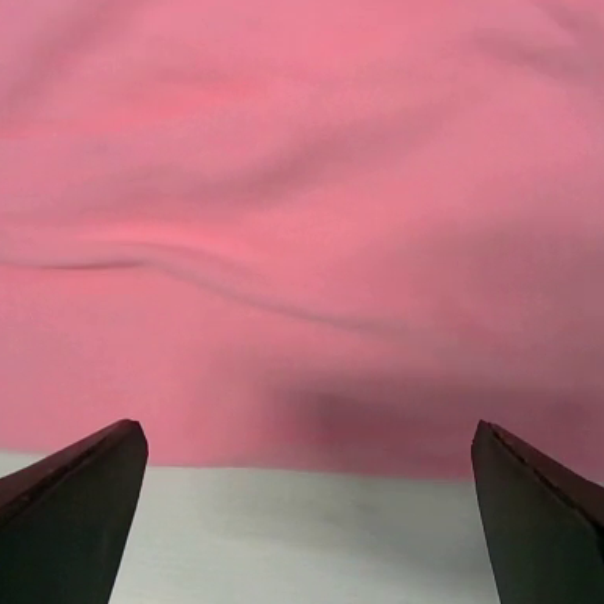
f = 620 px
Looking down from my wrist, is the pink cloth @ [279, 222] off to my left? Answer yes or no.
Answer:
yes
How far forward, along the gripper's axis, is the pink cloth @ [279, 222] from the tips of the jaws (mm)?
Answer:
91 mm from the fingertips.
